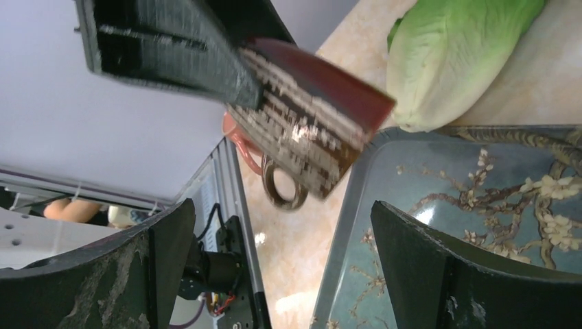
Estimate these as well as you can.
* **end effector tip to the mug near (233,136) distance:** 31.2 cm
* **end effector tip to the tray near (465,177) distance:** 20.6 cm
